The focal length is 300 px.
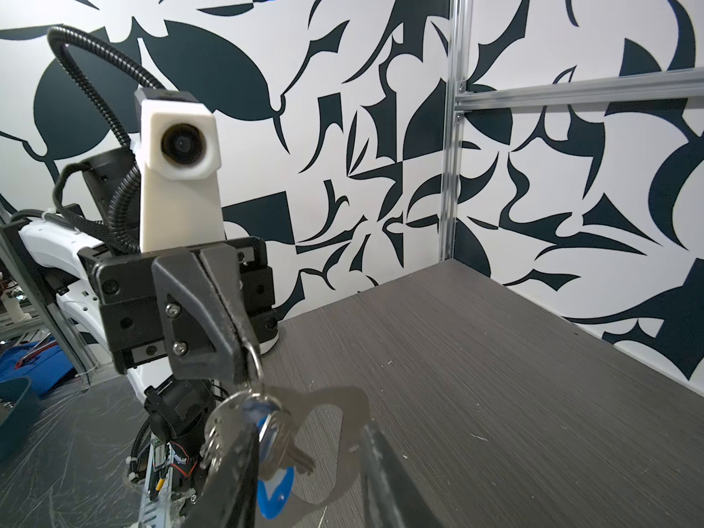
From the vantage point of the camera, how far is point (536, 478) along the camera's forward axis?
43.0 centimetres

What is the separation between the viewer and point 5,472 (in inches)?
16.88

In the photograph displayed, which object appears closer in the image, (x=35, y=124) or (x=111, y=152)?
(x=111, y=152)

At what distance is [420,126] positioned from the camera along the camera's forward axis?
80.9cm

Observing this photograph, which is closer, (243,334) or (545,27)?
(243,334)

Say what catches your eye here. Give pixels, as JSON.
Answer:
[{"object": "blue-tagged key", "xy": [279, 480]}]

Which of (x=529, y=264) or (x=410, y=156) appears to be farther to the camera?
(x=410, y=156)

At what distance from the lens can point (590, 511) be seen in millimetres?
400

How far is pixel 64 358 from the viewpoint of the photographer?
617 millimetres

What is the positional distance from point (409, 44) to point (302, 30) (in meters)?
0.260

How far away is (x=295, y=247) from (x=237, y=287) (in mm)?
634

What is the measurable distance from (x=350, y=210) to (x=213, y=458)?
2.298 feet

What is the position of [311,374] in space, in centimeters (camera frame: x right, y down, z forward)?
(-8.6, 21.0, 59.3)

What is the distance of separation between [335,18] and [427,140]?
1.169 ft

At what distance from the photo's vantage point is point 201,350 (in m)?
0.154

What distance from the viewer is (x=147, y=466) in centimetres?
43.3

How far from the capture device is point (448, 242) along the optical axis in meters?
0.970

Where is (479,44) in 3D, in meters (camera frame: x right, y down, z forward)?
(0.285, -0.471, 0.731)
